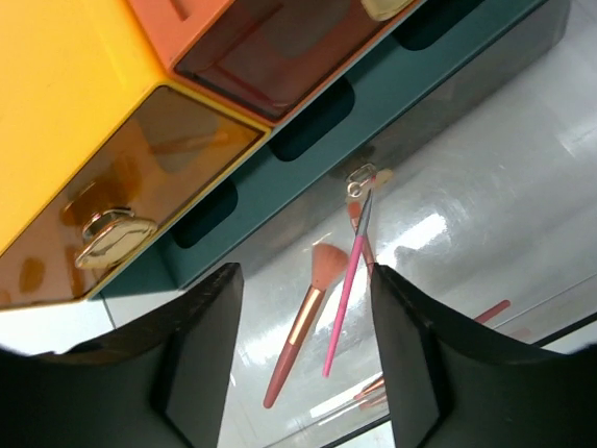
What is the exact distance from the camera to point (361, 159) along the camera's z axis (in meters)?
0.284

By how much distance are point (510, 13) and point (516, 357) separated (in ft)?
0.713

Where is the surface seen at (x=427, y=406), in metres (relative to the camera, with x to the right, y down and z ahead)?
(0.025, 0.035, 0.079)

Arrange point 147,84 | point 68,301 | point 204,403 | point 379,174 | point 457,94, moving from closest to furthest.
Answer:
point 204,403, point 147,84, point 68,301, point 457,94, point 379,174

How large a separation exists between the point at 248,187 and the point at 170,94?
0.151 meters

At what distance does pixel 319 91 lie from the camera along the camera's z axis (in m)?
0.186

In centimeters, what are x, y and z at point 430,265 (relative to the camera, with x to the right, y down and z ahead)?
(10.1, 3.1, 31.3)

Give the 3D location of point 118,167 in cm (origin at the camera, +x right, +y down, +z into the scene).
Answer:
(-7.1, -2.2, 16.1)

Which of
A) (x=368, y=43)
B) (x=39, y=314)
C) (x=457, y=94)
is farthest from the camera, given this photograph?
(x=39, y=314)

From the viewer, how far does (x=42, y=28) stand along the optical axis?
0.167 m

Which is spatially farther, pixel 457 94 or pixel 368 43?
pixel 457 94

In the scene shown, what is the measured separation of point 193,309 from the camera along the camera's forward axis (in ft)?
0.323

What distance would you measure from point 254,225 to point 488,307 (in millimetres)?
176

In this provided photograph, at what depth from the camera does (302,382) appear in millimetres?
357

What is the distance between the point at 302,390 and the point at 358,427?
0.056 m

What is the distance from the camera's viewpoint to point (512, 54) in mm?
250

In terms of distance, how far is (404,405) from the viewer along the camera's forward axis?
99 millimetres

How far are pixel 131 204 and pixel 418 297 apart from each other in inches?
5.44

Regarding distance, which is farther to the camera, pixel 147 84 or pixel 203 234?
pixel 203 234

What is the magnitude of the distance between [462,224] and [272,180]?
5.69 inches

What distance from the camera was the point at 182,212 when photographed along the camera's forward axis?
21.9cm

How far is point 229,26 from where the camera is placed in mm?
131

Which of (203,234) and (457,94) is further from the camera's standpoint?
(203,234)
